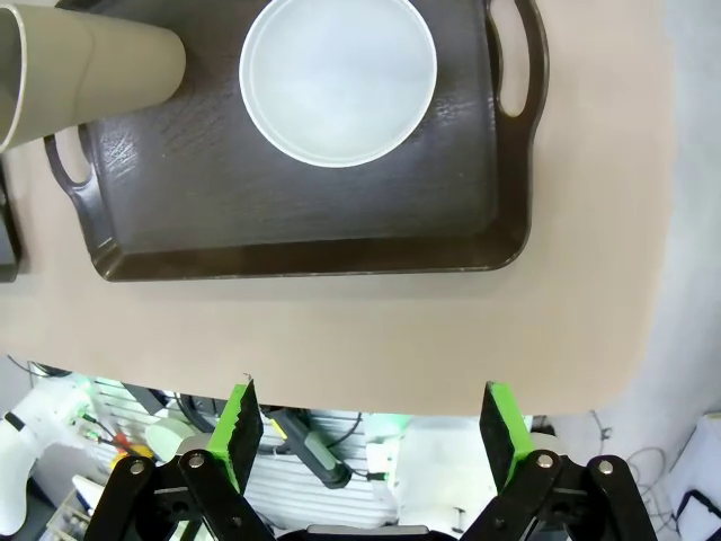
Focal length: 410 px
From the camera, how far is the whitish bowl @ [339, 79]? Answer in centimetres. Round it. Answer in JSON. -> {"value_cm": 25}
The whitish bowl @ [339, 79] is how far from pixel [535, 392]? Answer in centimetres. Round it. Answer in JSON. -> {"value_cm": 31}
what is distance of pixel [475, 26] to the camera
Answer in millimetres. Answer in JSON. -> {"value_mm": 227}
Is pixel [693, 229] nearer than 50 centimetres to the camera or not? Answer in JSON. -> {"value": false}
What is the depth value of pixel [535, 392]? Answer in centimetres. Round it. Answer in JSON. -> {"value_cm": 34}
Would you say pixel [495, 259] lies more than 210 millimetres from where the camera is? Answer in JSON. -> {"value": true}
